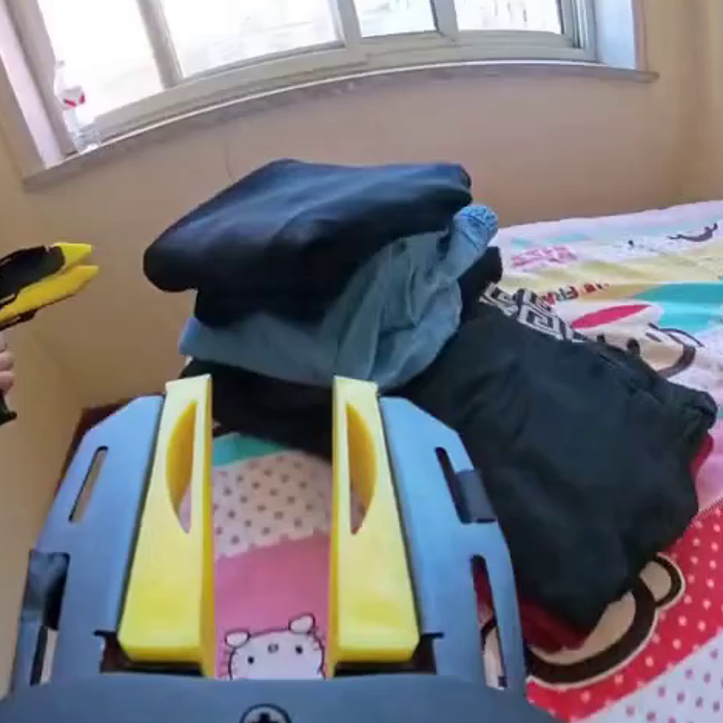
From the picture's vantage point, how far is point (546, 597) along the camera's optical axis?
248 mm

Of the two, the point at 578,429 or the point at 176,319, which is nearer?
the point at 578,429

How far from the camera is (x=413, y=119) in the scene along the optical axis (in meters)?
0.917

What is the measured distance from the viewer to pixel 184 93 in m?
0.843

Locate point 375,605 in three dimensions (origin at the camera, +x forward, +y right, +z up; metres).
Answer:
(0.063, 0.004, -0.039)

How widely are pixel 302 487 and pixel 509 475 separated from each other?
0.604 ft

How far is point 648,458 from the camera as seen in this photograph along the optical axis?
0.298 metres

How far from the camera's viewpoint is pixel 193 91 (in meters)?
0.848

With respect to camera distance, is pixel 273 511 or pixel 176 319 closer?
pixel 273 511

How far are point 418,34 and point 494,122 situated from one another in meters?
0.299

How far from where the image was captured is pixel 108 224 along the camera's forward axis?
0.884 m

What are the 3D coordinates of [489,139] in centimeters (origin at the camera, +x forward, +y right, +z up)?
(97.4, 32.9, 53.2)

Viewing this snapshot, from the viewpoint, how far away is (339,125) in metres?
0.895

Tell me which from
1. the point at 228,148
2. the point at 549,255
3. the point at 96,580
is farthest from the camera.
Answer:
the point at 228,148

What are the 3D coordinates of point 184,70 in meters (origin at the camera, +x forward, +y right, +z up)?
(0.852, -0.387, 0.718)

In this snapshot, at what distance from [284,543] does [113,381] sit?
1079 mm

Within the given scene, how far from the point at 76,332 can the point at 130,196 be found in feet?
1.440

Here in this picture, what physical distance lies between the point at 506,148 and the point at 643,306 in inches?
25.44

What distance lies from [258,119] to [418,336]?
76.8 cm

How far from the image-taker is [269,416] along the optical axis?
16.14 inches

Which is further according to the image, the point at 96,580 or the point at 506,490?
the point at 506,490

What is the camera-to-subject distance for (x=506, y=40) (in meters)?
0.984

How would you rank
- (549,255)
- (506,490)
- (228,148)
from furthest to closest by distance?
(228,148) > (549,255) > (506,490)
